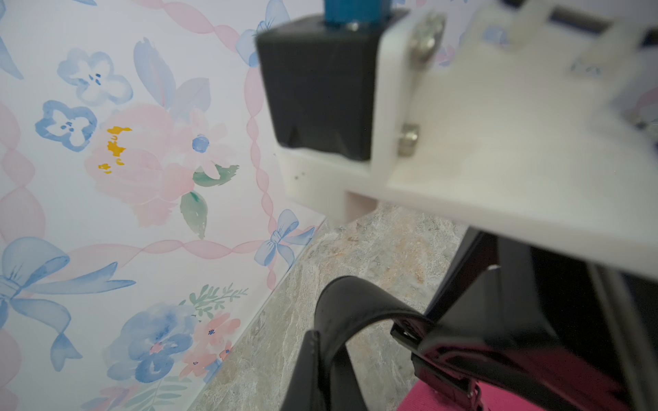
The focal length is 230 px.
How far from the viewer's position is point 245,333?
1.766 ft

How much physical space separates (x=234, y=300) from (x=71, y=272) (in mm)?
279

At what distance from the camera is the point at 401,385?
329 millimetres

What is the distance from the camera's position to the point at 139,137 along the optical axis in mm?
378

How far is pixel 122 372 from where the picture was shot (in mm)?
425

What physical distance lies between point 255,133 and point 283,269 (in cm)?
32.5

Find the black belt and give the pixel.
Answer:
(356, 298)

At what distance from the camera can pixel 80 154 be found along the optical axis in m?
0.340

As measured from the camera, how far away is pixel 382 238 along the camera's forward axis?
0.502m

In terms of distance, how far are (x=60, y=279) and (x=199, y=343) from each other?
0.266 meters

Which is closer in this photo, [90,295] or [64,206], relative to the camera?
[64,206]

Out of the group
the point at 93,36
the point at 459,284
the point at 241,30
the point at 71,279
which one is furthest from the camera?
the point at 241,30

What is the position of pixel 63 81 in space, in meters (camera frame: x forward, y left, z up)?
(0.317, 0.359, 0.166)

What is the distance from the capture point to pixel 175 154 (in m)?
0.413

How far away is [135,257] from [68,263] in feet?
0.264

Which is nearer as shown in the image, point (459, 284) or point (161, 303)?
point (459, 284)

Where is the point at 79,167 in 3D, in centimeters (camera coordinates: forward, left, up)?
(34.2, 36.4, 5.8)

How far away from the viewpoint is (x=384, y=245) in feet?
1.601
